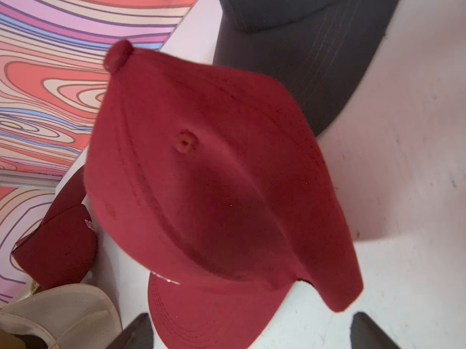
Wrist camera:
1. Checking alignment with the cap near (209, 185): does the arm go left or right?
left
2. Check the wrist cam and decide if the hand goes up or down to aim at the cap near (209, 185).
up
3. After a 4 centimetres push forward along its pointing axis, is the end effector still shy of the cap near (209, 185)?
no
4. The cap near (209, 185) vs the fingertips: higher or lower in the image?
higher
